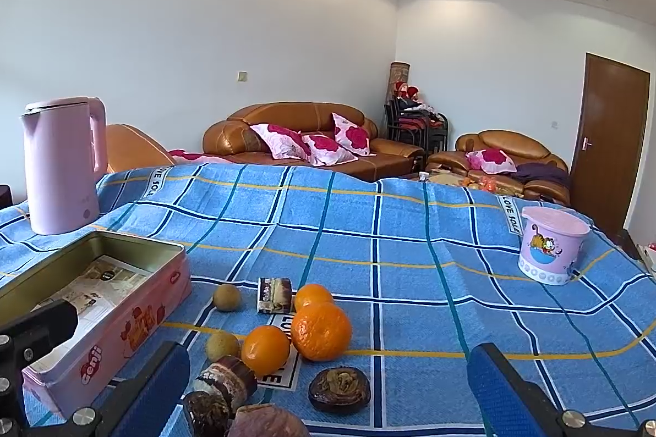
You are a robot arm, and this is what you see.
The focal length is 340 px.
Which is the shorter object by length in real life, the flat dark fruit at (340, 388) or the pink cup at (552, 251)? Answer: The flat dark fruit
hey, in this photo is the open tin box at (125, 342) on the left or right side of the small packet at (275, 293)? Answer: Left
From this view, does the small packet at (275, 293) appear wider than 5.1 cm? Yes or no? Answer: No
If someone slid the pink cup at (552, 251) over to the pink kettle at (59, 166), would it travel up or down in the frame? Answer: Up
